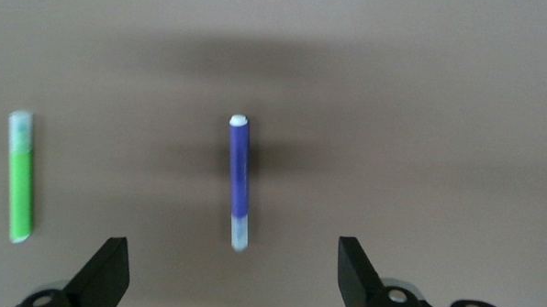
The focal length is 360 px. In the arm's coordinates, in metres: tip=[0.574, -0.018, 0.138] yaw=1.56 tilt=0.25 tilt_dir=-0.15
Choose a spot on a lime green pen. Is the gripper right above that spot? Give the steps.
Lime green pen: at (20, 177)
Going straight down, the gripper lands at: (250, 126)
Offset right in the image ≈ -0.211 m
Offset up in the image ≈ -0.048 m
Image right, in the arm's axes = (cos(yaw), sin(yaw)) = (cos(1.56), sin(1.56)) = (0.011, 1.000)
Image up, in the arm's axes = (-sin(yaw), cos(yaw)) = (-1.000, 0.011)
Move = offset right × image right + offset up × image up = -0.211 × (0.011, 1.000) + (-0.048) × (-1.000, 0.011) = (0.046, -0.212) m
Target = tip + move = (0.574, -0.018) + (0.046, -0.212) = (0.620, -0.230) m
Length of the move = √(0.046² + (-0.212)²) = 0.217 m
Lined up (within 0.02 m)? 0.217 ≥ 0.02, so no
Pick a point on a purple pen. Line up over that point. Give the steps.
Purple pen: at (240, 181)
Going straight down, the gripper lands at: (250, 126)
Offset right in the image ≈ -0.009 m
Offset up in the image ≈ -0.050 m
Image right, in the arm's axes = (cos(yaw), sin(yaw)) = (cos(1.56), sin(1.56)) = (0.011, 1.000)
Image up, in the arm's axes = (-sin(yaw), cos(yaw)) = (-1.000, 0.011)
Move = offset right × image right + offset up × image up = -0.009 × (0.011, 1.000) + (-0.050) × (-1.000, 0.011) = (0.050, -0.010) m
Target = tip + move = (0.574, -0.018) + (0.050, -0.010) = (0.624, -0.028) m
Length of the move = √(0.050² + (-0.010)²) = 0.051 m
Lined up before the move (within 0.02 m)? 0.051 ≥ 0.02, so no
